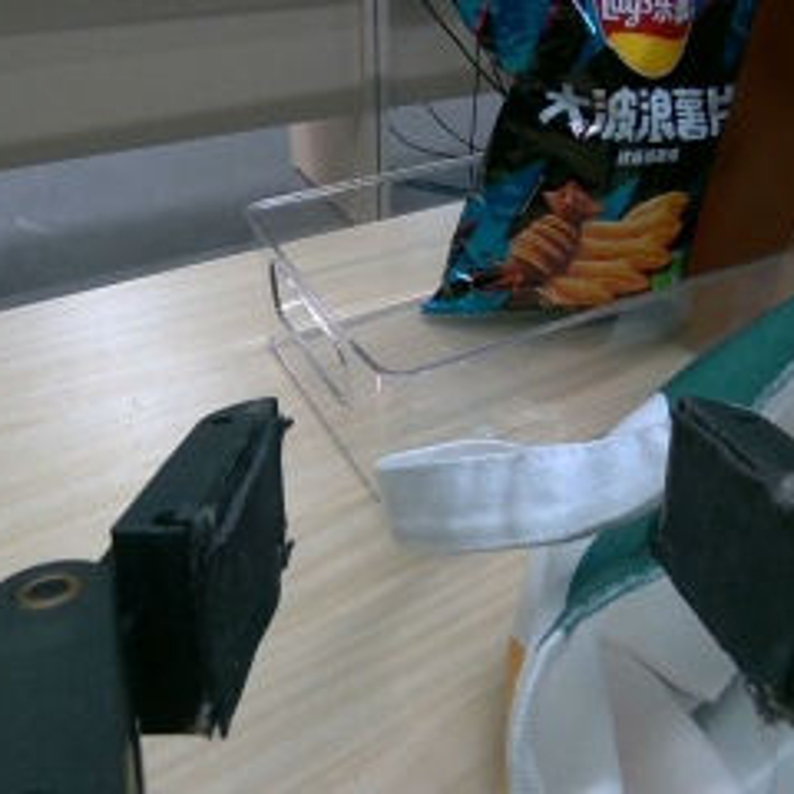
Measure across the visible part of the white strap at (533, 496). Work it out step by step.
Actual size: about 2.4 cm
Edge pixels: (522, 445), (544, 545)
Apparent size = sqrt((544 - 522)^2 + (545 - 445)^2) = 102 px
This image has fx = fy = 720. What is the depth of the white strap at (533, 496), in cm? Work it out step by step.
Depth = focal length * actual size / apparent size = 720 * 2.4 / 102 = 16.9 cm
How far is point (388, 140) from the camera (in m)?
1.72
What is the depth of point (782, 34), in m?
0.28
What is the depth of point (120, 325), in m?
0.40
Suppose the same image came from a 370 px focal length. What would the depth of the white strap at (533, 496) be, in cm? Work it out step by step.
Depth = focal length * actual size / apparent size = 370 * 2.4 / 102 = 8.7 cm
